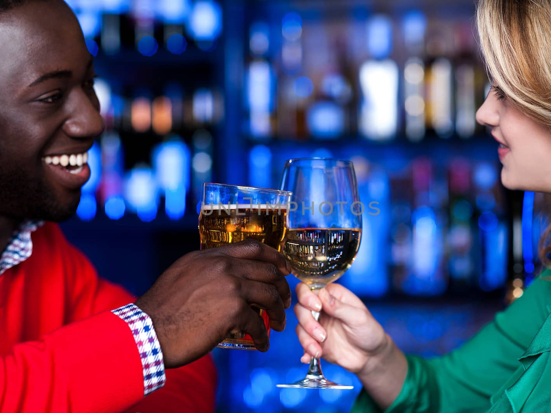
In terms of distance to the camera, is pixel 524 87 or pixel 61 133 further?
pixel 61 133

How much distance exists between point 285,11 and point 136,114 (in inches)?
34.1

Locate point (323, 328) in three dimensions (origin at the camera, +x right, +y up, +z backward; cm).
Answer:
(9, -23, -109)

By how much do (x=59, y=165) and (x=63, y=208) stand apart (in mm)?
101

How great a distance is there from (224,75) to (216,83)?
101 millimetres

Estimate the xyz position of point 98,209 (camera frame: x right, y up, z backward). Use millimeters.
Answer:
(-831, -13, -2700)

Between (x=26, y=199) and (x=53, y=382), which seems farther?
(x=26, y=199)

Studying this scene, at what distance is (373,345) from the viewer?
1.15 m

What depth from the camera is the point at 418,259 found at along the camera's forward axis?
8.11 ft

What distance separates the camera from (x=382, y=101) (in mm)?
2493

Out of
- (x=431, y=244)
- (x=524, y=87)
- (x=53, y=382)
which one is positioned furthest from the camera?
(x=431, y=244)

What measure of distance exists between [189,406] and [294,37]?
199 cm

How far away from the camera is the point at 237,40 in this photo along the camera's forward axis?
2.46m

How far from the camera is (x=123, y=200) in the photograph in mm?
2709

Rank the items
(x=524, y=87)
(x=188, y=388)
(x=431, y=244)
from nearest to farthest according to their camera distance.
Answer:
1. (x=524, y=87)
2. (x=188, y=388)
3. (x=431, y=244)

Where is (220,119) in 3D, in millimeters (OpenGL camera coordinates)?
(-239, 376, -2471)

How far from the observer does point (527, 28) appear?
94 centimetres

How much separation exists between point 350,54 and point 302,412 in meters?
1.69

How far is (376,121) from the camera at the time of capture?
8.16ft

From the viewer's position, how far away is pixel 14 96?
47.9 inches

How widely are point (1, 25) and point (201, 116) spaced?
4.87 ft

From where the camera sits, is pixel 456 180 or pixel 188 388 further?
pixel 456 180

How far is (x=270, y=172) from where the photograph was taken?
105 inches
